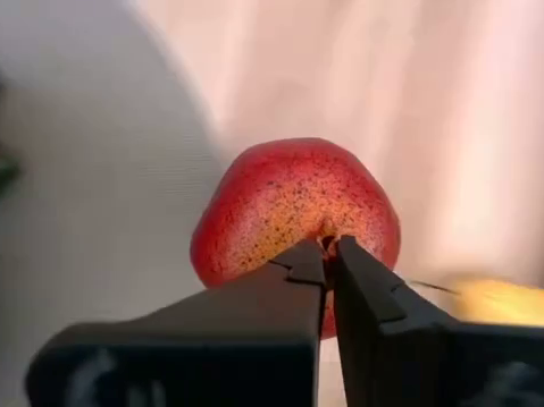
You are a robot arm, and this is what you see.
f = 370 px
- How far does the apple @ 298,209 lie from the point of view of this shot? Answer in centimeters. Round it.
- 11 centimetres.
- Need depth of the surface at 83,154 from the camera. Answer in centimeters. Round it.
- 17 centimetres.
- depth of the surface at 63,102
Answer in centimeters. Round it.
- 16 centimetres.
